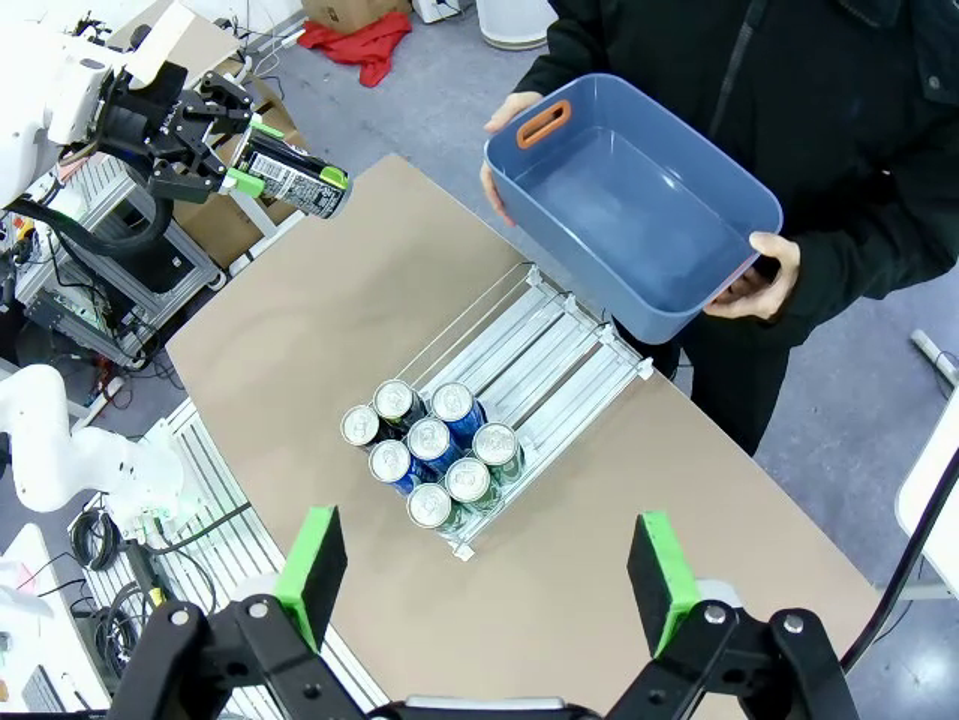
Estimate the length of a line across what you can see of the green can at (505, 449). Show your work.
Physical span ≈ 4.5 cm
Endpoints: (485, 464), (517, 441)
Apparent span = sqrt((517 - 485)^2 + (464 - 441)^2) = 39 px
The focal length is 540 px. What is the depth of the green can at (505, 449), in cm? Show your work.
Depth = focal length * physical span / apparent span = 540 * 4.5 / 39 = 62.3 cm
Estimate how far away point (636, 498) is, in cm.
69.7
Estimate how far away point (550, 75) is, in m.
0.630
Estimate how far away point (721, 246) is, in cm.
55.3
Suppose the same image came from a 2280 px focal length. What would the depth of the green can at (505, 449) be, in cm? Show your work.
Depth = focal length * physical span / apparent span = 2280 * 4.5 / 39 = 263.1 cm
